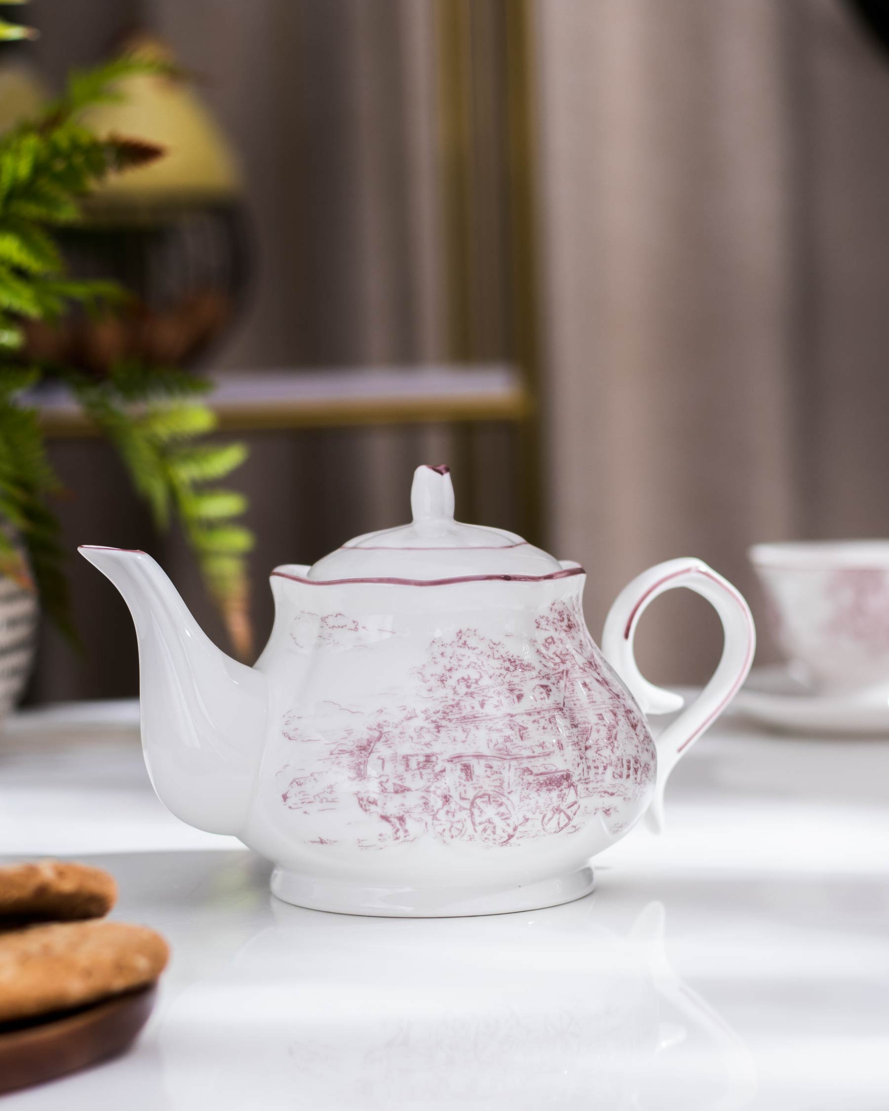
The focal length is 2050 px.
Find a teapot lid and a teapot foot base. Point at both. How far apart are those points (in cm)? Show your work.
Teapot lid: at (434, 543), depth ≈ 70.5 cm
Teapot foot base: at (427, 895), depth ≈ 67.3 cm
Offset across the image ≈ 11.6 cm
Depth offset = 70.5 − 67.3 = 3.2 cm
Total distance = √(offset across the image² + depth offset²) = √(11.6² + 3.2²) = 12.0 cm
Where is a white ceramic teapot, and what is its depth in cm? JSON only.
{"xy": [419, 717], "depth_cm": 66.7}
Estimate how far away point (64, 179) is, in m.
0.927
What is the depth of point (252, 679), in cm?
69.9
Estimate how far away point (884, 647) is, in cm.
99.5
